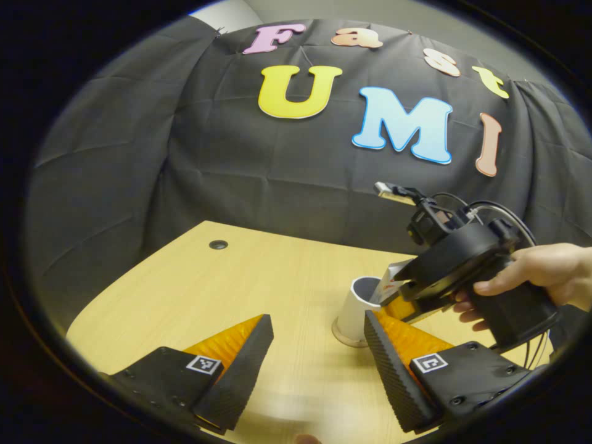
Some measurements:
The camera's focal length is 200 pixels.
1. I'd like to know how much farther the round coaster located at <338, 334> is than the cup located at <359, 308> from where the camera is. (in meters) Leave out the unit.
0.05
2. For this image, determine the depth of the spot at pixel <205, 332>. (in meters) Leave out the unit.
0.28
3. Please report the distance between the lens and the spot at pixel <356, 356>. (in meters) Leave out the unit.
0.26
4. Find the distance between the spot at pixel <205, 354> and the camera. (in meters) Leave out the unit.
0.08
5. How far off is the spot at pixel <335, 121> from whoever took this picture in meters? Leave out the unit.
0.70
